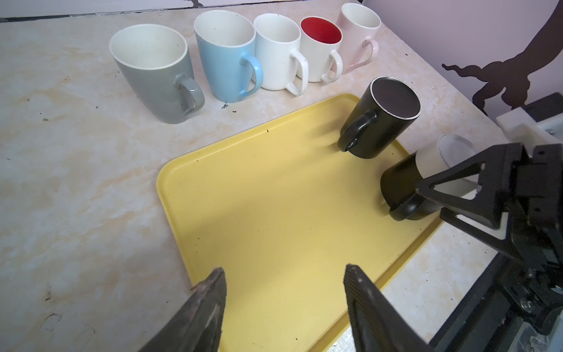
In a straight line, how far is the mug near <403, 177> from the fingertips (mm)? Leave out the unit.
255
After a 130 mm push forward along its pointing axis, is the end effector still shy of the yellow tray near <274, 198>? Yes or no?
yes
In which lateral direction, left or right, does the yellow tray near <274, 198> sit relative to the gripper?
left
